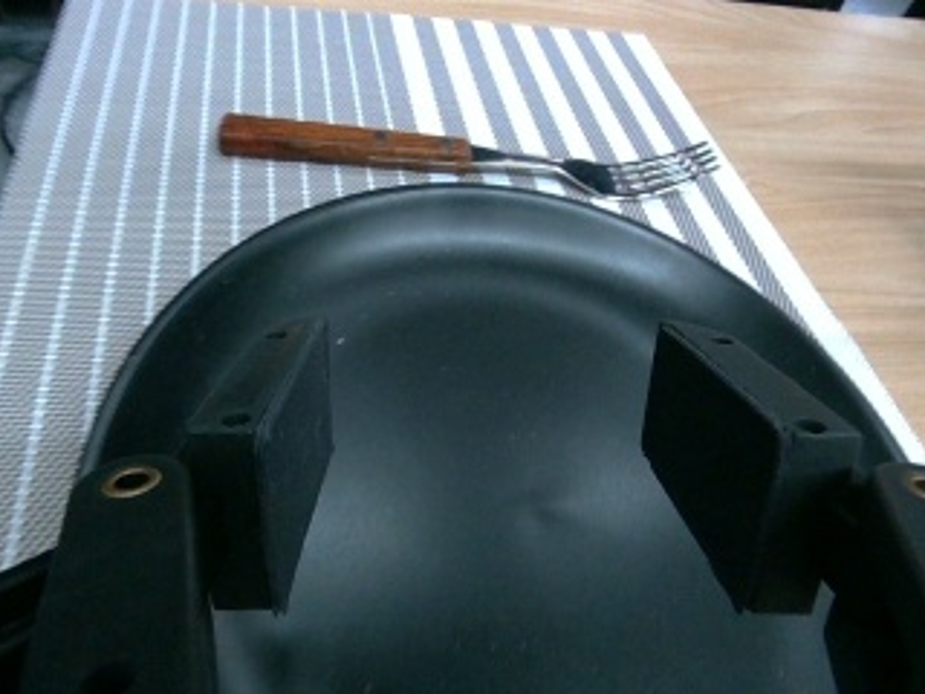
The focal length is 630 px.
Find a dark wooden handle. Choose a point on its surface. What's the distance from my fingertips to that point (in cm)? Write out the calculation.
Where the fingertips would meet: at (487, 389), depth: about 11.4 cm
Dark wooden handle: at (261, 137), depth: about 24.1 cm
Forward = object depth - fingertip depth = 24.1 - 11.4 = 12.7 cm
Right of the fingertips: about -7.6 cm
Down from the fingertips: about -8.8 cm
Straight-line distance = sqrt(forward^2 + right^2 + down^2) = sqrt(12.7^2 + (-7.6)^2 + (-8.8)^2) = 17.2 cm
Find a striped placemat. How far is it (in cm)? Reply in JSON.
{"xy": [128, 203], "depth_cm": 22.2}
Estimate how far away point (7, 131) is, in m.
1.081
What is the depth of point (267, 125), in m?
0.245
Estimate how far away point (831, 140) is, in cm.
33.1
